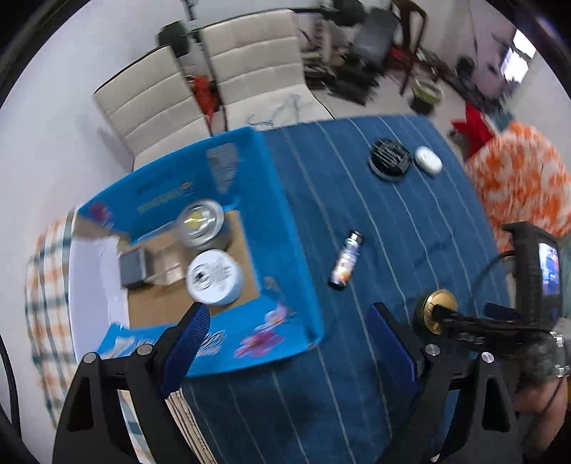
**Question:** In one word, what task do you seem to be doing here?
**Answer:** Packing

**Question:** Roughly how far is the black round disc located at 389,159 from the small grey block located at 132,268 in the actual scene (cm)? Use a full sentence.
**Answer:** The vector from the black round disc located at 389,159 to the small grey block located at 132,268 has a length of 44.2 centimetres.

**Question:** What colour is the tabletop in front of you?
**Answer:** The tabletop is dark blue.

**Question:** camera to the silver tin located at 201,226 distance pls
Answer in cm. Use a full sentence.
**Answer:** By my estimate, the silver tin located at 201,226 is 25.9 centimetres from the camera.

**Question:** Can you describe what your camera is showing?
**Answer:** An open blue box holding a few small round containers sits on a dark blue table with a slim tube and other small items nearby, while black gripper fingers reach in from below and chairs and plants stand in the background.

**Question:** In this photo, does the white tin located at 215,276 lie less than 37 centimetres from the point the shot was taken from? (yes/no)
**Answer:** yes

